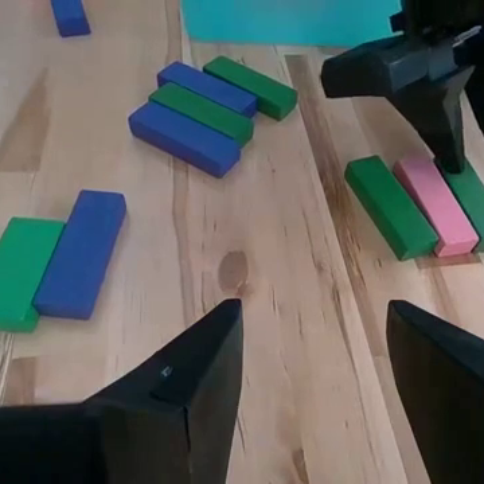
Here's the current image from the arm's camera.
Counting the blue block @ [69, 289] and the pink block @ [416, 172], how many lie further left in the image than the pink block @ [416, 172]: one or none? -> One.
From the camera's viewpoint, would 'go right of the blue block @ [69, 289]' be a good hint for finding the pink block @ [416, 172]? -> Yes.
